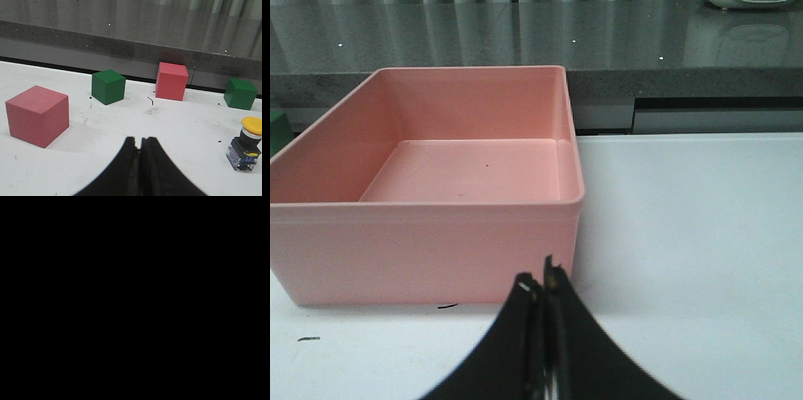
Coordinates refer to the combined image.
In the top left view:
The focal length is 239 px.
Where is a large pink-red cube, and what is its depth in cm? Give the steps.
Location: (37, 115)
Edges: (5, 105), (69, 126)
Apparent size = sqrt((69 - 5)^2 + (126 - 105)^2) = 67 px
Physical size ≈ 9.5 cm
Distance from the camera = focal length * physical size / apparent size = 239 * 9.5 / 67 = 33.9 cm
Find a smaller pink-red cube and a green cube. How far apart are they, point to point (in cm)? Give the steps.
Smaller pink-red cube: pixel (172, 81), depth ≈ 49.5 cm
Green cube: pixel (240, 93), depth ≈ 50.6 cm
Difference in the image plane ≈ 14.7 cm
Depth difference = 50.6 - 49.5 = 1.1 cm
Distance = sqrt(difference in the image plane^2 + depth difference^2) = sqrt(14.7^2 + 1.1^2) = 14.7 cm
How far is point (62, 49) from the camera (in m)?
0.552
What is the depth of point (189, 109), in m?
0.490
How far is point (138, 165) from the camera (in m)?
0.108
